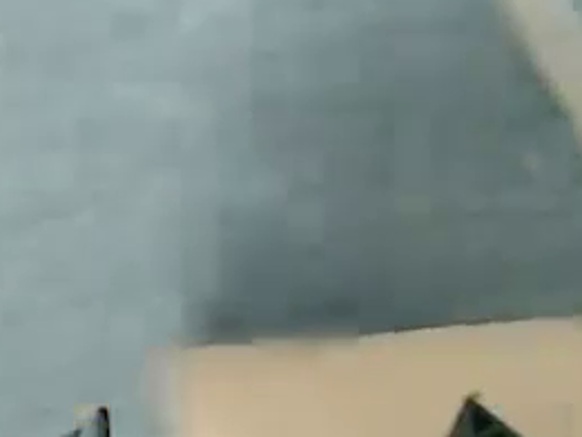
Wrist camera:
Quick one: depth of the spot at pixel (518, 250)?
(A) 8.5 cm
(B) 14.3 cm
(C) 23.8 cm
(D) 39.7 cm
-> C
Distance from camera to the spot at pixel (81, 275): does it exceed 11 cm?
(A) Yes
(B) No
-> A
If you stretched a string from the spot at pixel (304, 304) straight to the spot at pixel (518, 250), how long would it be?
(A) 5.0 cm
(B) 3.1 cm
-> A
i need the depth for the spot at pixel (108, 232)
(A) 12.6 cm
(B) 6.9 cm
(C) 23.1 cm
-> C
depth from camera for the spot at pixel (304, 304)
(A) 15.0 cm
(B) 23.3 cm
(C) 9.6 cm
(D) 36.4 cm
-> B
